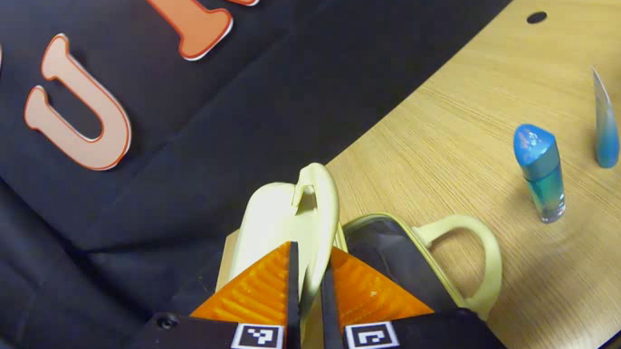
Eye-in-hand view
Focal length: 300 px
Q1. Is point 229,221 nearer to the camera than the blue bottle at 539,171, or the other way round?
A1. blue bottle at 539,171

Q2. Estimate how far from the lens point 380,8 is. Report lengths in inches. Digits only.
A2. 20.2

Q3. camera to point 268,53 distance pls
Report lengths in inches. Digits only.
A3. 21.4

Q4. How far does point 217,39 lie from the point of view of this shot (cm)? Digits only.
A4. 49.6

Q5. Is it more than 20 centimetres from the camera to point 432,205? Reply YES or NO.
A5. YES

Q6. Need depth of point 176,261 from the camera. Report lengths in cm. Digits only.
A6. 87.0

